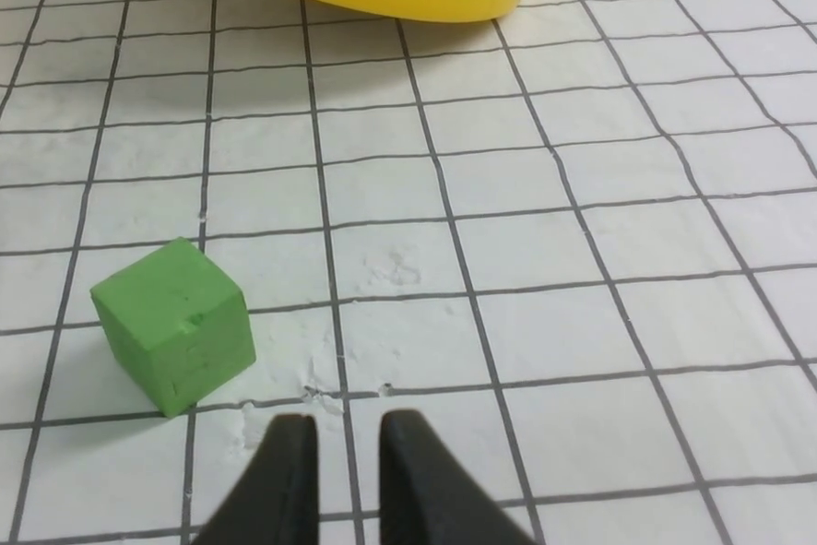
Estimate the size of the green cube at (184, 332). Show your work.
Actual size ~ 4.5 cm
Edge pixels: (135, 262), (222, 386)
Size in pixels = sqrt((222 - 135)**2 + (386 - 262)**2) = 151 px
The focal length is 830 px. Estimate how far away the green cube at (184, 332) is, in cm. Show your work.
Distance = focal length * actual size / size in pixels = 830 * 4.5 / 151 = 24.7 cm
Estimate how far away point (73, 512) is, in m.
0.23
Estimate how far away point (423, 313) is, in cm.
27.0
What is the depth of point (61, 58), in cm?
40.2
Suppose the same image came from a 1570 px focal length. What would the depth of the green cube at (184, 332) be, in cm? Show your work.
Distance = focal length * actual size / size in pixels = 1570 * 4.5 / 151 = 46.8 cm
